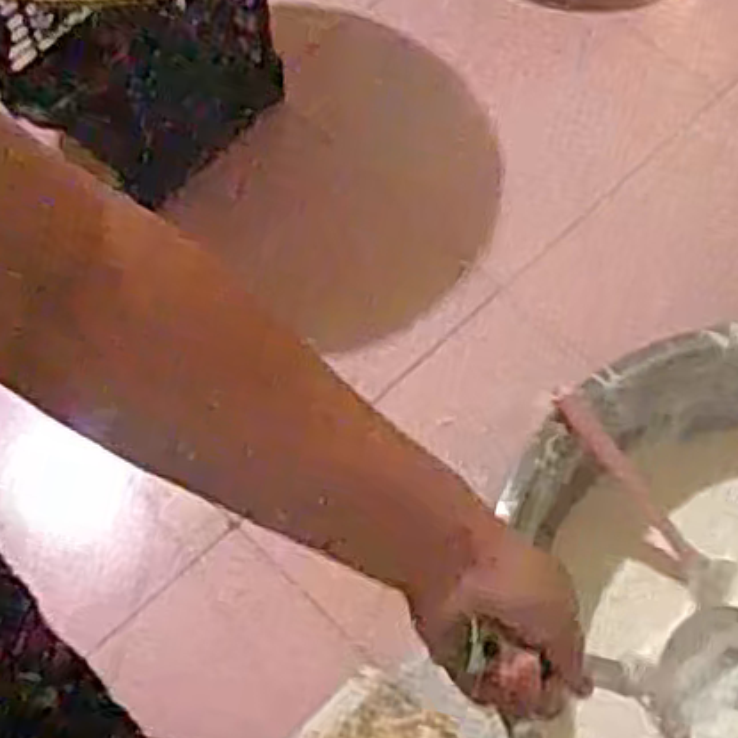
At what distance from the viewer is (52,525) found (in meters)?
1.42

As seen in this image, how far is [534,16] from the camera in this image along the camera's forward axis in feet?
6.08

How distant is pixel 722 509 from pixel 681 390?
9.3 centimetres

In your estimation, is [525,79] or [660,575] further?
[525,79]

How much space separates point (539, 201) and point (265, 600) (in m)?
0.83

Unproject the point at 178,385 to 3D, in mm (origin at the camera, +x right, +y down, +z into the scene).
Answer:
(-78, 7, 467)

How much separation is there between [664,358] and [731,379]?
0.07m

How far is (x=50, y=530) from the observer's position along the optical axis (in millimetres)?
1416

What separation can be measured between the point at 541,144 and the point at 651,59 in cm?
22.0

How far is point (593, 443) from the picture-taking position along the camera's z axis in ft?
2.46

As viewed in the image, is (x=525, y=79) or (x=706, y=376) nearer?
(x=706, y=376)

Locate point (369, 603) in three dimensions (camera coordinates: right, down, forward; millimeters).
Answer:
(1, 298, 1392)

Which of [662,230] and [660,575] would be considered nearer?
[660,575]

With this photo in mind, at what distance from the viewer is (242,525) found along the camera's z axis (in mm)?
1440

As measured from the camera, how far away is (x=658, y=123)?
5.834ft

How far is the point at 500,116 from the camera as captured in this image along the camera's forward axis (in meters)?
1.86

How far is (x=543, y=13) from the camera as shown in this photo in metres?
1.84

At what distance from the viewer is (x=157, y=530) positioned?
1.43m

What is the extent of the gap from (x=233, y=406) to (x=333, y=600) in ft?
3.17

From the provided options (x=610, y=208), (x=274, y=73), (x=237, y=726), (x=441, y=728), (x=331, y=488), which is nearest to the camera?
(x=331, y=488)

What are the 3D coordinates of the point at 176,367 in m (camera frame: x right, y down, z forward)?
(-0.079, 0.000, 0.465)

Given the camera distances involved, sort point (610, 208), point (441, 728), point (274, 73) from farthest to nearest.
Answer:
point (610, 208) → point (274, 73) → point (441, 728)

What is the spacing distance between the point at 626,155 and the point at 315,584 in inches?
34.84
